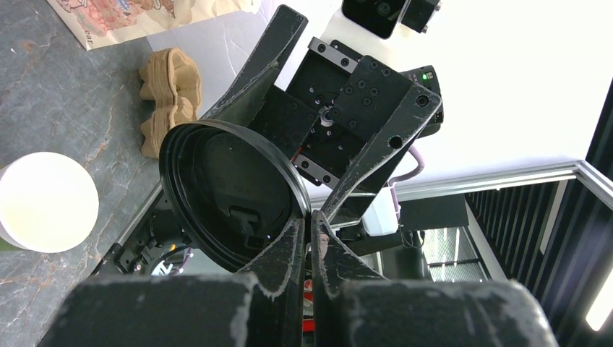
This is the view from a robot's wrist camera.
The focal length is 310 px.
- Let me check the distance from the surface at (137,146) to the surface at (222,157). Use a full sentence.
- In the real scene, the surface at (137,146) and the surface at (222,157) are separated by 46.4 centimeters, point to point.
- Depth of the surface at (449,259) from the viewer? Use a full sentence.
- The surface at (449,259) lies at roughly 449.8 centimeters from the camera.
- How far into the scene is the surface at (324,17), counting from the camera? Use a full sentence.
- Relative to the camera, the surface at (324,17) sits at a depth of 62.8 centimeters.
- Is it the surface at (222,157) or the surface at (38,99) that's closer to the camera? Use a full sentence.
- Comparing the surface at (222,157) with the surface at (38,99), the nearer to the camera is the surface at (222,157).
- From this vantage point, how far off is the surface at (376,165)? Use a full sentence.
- The surface at (376,165) lies at roughly 18.3 centimeters from the camera.
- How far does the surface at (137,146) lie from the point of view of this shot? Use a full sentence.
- The z-distance from the camera to the surface at (137,146) is 54.4 centimeters.
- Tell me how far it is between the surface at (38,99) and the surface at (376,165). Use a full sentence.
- The 3D distance between the surface at (38,99) and the surface at (376,165) comes to 43.7 centimeters.
